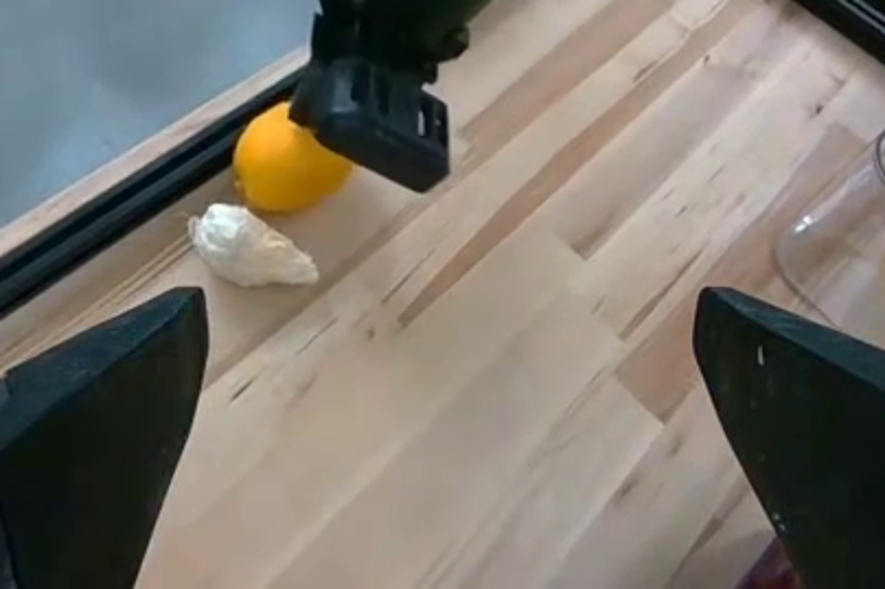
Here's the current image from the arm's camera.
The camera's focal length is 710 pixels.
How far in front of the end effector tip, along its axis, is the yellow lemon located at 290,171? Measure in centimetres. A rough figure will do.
27 centimetres
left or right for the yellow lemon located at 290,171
left
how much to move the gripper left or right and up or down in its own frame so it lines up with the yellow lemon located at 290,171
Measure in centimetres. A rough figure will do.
7 centimetres left, 6 centimetres down
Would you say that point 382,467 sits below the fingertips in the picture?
yes
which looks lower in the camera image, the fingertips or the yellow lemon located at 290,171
the fingertips
